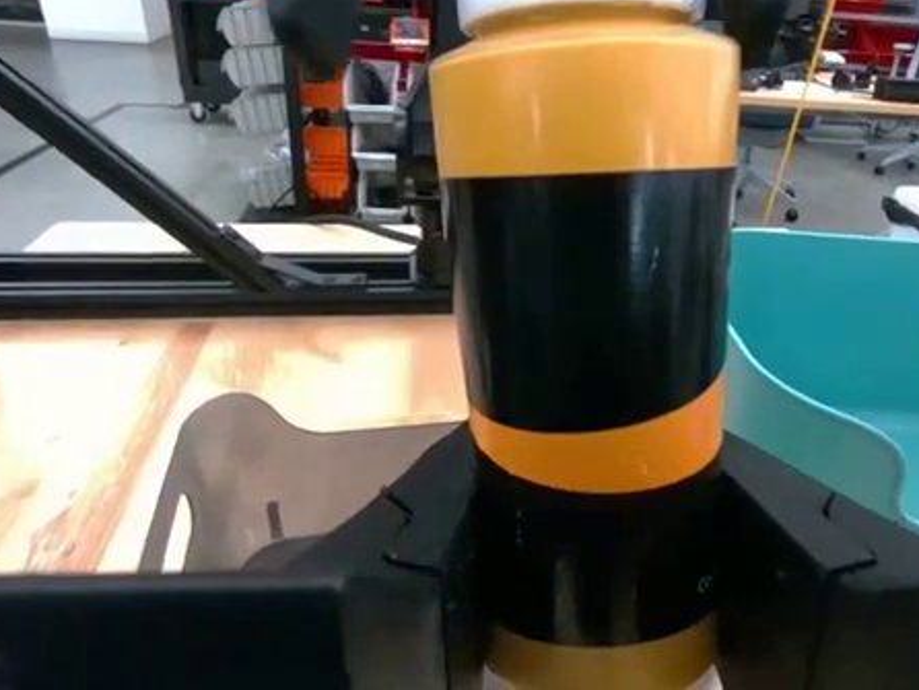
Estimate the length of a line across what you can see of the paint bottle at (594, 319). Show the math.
Real size ≈ 3.1 cm
Edge pixels: (458, 319), (724, 319)
Size in the image = 724 - 458 = 266 px
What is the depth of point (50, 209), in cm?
263.2
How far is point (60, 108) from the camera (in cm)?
40.5
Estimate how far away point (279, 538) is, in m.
0.291
